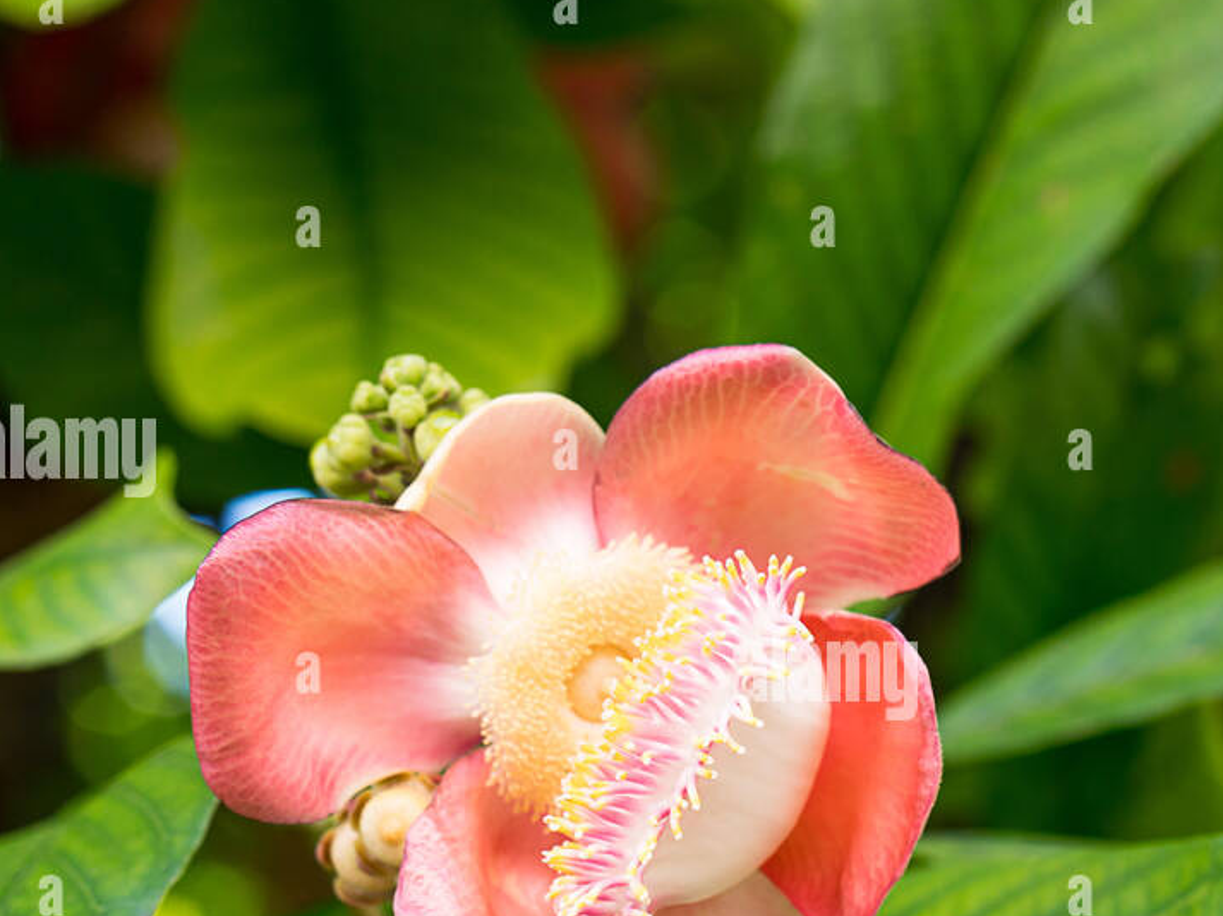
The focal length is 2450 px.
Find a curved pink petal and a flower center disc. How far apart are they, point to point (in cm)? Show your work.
Curved pink petal: pixel (772, 476), depth: about 28.2 cm
Flower center disc: pixel (565, 659), depth: about 27.5 cm
Gap across the image: about 3.2 cm
Depth gap = 28.2 - 27.5 = 0.7 cm
Distance = sqrt(gap across the image^2 + depth gap^2) = sqrt(3.2^2 + 0.7^2) = 3.3 cm
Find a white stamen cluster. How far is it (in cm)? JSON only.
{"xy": [668, 743], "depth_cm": 26.3}
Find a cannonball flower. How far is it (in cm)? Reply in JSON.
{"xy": [592, 693], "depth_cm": 27.4}
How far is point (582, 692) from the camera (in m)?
0.275
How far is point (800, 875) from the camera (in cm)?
27.4
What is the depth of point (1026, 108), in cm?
41.4
